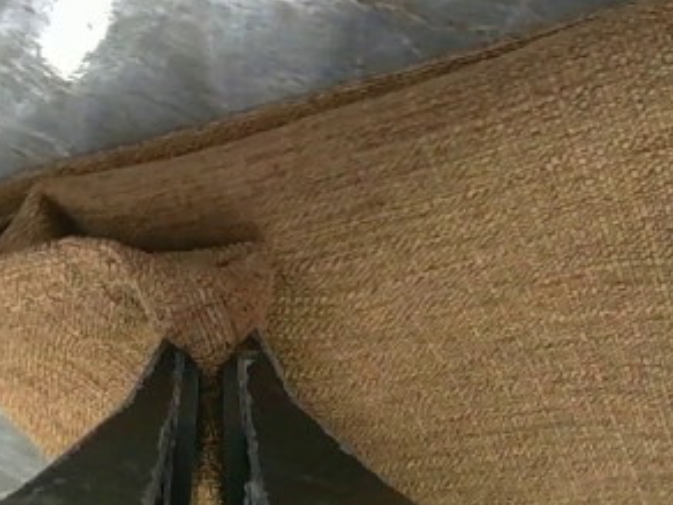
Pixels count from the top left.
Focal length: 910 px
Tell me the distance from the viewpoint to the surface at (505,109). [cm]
That's 13.4 centimeters.
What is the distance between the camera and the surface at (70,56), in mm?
It's roughly 145 millimeters from the lens.
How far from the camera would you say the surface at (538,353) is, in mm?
That's 157 millimeters.
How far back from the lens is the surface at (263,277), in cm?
14.9 centimeters.
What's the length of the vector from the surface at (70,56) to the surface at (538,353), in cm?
Just about 9.3 centimeters.
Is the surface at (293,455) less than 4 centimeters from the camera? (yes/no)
no
